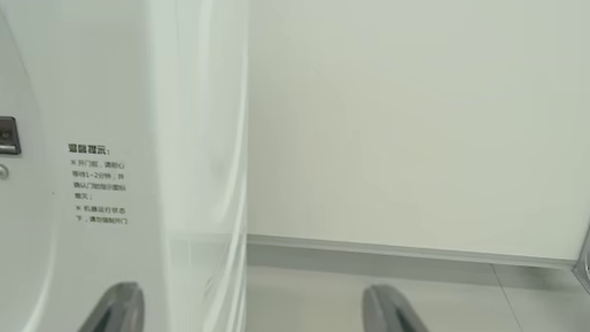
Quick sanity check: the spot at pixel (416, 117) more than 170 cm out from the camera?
No
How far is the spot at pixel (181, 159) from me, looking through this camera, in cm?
31.7 cm
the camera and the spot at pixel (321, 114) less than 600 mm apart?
No
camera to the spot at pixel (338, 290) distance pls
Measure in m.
0.979 m
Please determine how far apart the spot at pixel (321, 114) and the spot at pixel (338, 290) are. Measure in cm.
30.4 cm
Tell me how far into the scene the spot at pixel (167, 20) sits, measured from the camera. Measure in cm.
28.3 cm
